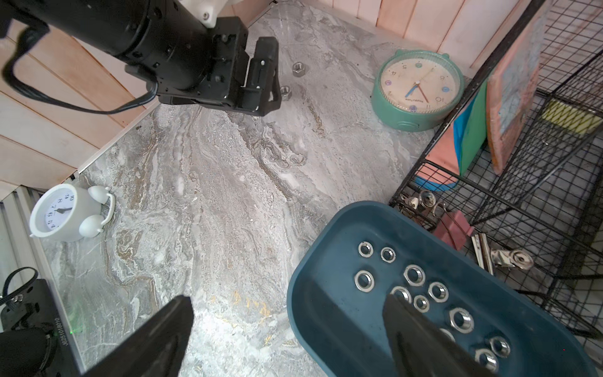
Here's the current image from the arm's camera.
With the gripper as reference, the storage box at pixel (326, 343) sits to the right.
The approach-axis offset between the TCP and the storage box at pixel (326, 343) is 82 mm.
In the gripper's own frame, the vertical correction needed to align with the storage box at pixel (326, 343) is 175 mm down.
